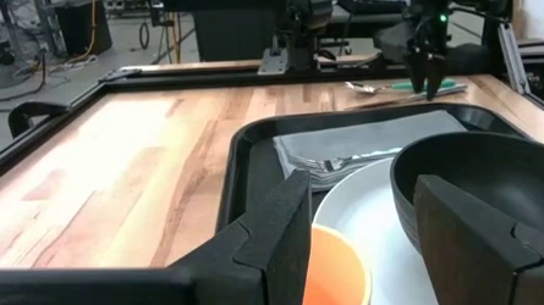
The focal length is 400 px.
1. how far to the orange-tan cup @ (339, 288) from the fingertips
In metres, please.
0.130 metres
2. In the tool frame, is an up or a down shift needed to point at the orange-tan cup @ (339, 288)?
down
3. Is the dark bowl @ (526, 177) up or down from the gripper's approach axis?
down
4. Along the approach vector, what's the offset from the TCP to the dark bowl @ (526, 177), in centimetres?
20.3 centimetres
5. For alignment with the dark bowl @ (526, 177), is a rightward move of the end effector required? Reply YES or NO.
YES
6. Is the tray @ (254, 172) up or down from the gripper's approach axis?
down
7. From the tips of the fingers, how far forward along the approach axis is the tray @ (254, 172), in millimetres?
320 millimetres
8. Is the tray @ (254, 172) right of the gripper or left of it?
left
